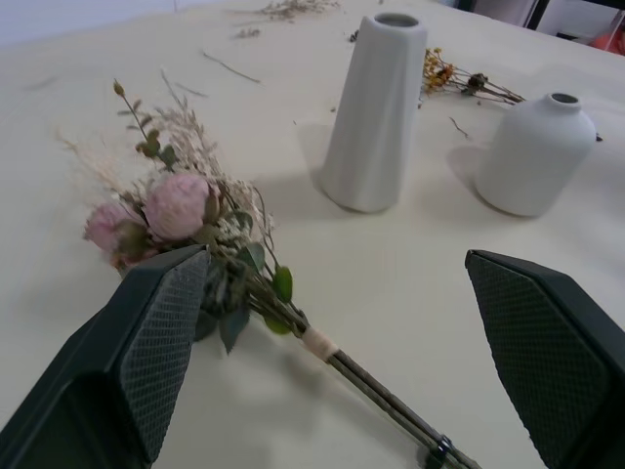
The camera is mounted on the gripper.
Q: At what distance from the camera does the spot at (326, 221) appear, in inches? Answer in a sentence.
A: The estimated depth of the spot at (326, 221) from the camera is 12.8 inches.
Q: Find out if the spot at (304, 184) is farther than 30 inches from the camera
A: no
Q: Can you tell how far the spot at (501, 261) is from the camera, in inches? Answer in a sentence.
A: Seen from the camera, the spot at (501, 261) lies at a depth of 3.5 inches.
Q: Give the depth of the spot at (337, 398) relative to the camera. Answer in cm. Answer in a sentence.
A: In this image, the depth of the spot at (337, 398) is roughly 21.5 centimeters.
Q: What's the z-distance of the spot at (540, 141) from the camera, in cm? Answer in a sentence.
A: In this image, the depth of the spot at (540, 141) is roughly 30.1 centimeters.
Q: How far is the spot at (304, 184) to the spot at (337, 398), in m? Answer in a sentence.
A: The distance from the spot at (304, 184) to the spot at (337, 398) is 0.204 meters.
